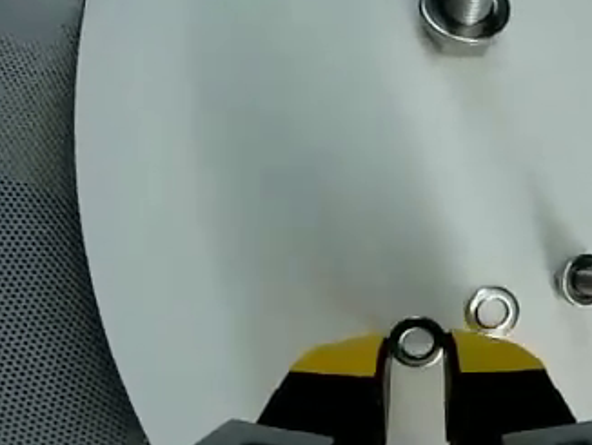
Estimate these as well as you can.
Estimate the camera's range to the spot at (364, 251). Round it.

around 15 cm

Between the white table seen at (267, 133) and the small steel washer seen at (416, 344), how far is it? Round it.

around 10 cm

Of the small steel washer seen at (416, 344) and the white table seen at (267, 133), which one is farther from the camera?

the white table

